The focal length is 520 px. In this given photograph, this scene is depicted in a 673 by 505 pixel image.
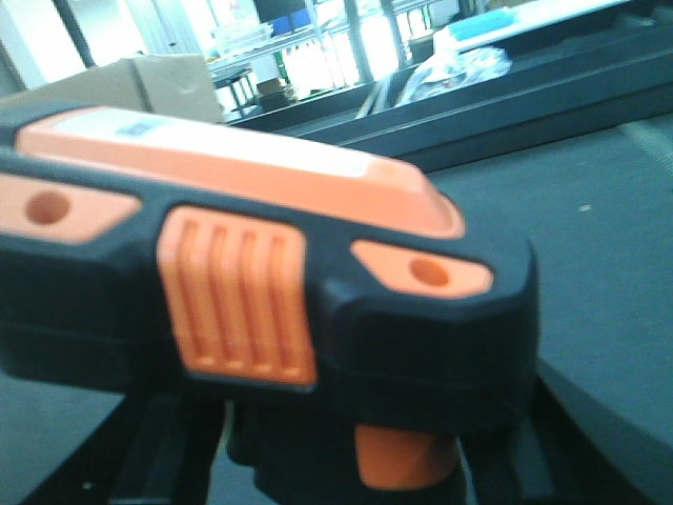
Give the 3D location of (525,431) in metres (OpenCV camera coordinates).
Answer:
(0.032, 0.033, 0.089)

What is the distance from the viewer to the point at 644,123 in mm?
699

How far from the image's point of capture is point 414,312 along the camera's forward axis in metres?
0.07

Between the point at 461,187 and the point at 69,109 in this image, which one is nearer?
the point at 69,109

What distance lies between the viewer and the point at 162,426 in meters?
0.09

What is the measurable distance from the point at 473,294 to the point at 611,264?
453 millimetres

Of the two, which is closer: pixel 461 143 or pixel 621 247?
pixel 621 247

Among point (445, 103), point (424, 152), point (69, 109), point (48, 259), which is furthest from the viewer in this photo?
point (445, 103)

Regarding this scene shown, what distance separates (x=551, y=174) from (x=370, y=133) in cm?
42.5

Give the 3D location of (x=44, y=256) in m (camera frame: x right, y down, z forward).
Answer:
(-0.038, 0.002, 0.068)

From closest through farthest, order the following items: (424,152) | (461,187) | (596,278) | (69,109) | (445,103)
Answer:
(69,109) → (596,278) → (461,187) → (424,152) → (445,103)

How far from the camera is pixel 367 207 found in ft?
0.27

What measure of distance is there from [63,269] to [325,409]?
0.04m

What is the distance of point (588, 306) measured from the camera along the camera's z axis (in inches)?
16.87

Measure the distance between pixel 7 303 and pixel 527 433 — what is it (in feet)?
0.27

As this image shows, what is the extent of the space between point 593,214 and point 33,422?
61.2 cm

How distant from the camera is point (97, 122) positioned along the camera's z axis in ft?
0.30

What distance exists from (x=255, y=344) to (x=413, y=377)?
0.02 m

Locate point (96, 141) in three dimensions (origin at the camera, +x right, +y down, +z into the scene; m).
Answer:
(-0.038, -0.015, 0.083)

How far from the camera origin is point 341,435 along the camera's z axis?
0.09 metres

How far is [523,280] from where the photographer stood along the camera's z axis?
0.07 meters

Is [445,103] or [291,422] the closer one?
[291,422]

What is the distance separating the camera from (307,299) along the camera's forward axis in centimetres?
7.2
